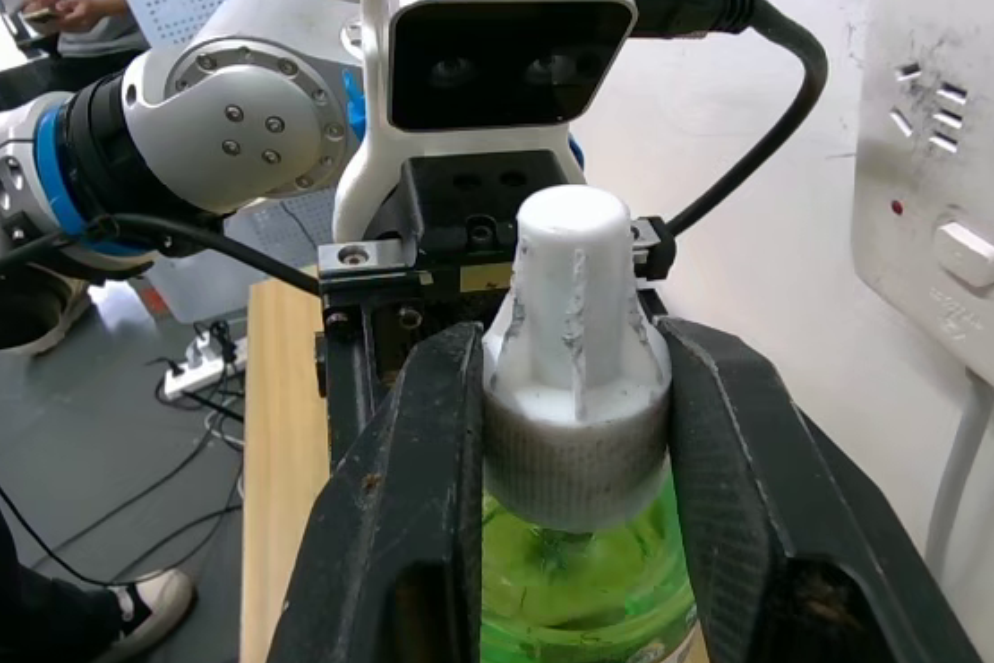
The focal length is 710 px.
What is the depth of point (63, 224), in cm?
23.2
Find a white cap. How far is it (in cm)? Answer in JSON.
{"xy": [577, 296], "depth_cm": 8.1}
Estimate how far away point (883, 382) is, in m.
0.264
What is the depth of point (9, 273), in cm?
23.8
